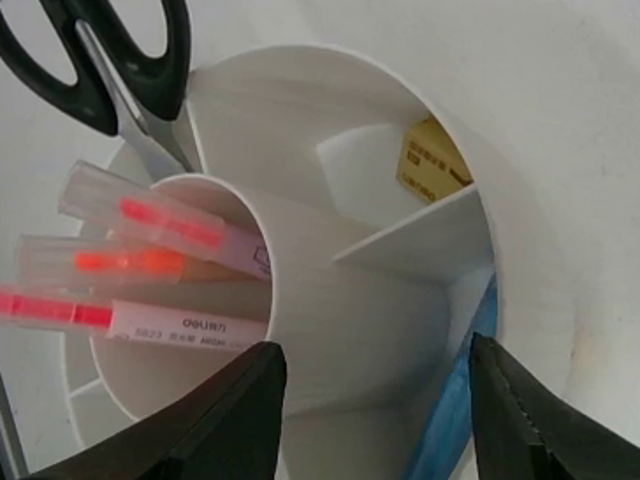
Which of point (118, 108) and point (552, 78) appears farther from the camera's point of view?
point (552, 78)

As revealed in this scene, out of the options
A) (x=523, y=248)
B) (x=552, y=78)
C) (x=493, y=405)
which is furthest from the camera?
(x=552, y=78)

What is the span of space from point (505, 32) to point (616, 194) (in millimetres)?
77

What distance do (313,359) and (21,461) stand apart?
28.3cm

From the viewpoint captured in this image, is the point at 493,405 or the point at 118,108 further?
the point at 118,108

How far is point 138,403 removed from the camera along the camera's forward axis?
0.177 metres

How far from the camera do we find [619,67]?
23.3cm

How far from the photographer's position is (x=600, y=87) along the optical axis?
0.236 metres

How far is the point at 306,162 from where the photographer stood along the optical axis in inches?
10.09

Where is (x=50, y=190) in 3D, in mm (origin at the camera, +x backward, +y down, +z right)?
(-401, -27, -147)

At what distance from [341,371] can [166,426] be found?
0.090m

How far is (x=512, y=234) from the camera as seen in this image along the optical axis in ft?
0.531

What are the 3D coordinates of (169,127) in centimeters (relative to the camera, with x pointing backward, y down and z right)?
(-21.4, -3.3, -4.4)

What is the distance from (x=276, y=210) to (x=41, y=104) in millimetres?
298

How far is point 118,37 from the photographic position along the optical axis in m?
0.202

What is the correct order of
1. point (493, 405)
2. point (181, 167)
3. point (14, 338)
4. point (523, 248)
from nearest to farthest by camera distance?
point (493, 405) < point (523, 248) < point (181, 167) < point (14, 338)

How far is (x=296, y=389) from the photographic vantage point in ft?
0.552

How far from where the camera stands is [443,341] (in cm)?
23.2

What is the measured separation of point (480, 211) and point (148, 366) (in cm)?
9.5

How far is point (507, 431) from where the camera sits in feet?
0.311

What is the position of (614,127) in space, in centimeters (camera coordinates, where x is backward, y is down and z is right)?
(-23.1, -3.9, 10.2)

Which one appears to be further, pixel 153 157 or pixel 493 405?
pixel 153 157

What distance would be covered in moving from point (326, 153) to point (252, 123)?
0.044m
